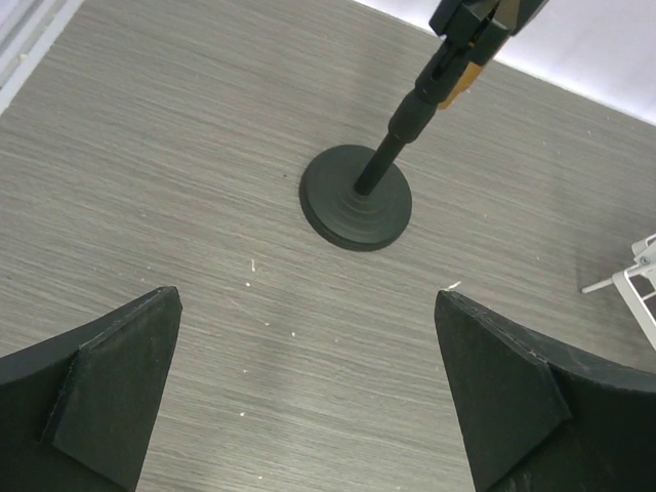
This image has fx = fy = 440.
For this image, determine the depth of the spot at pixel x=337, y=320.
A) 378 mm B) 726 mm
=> A) 378 mm
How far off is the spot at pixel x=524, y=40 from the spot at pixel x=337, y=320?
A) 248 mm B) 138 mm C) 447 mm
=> C) 447 mm
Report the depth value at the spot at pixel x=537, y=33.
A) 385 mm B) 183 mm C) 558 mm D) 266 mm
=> C) 558 mm
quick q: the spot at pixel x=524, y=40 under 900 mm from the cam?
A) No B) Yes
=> B) Yes
